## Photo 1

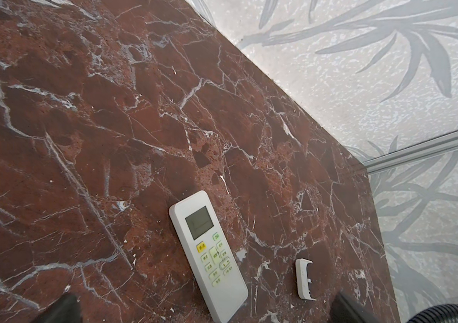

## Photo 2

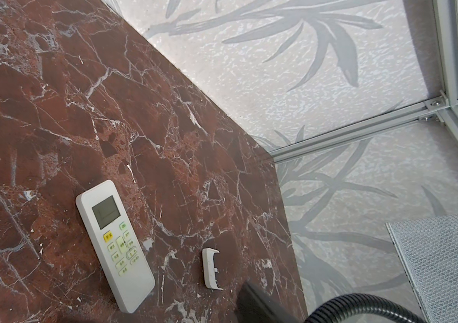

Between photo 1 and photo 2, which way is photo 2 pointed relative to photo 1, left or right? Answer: right
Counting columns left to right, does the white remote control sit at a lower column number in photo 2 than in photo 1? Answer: yes
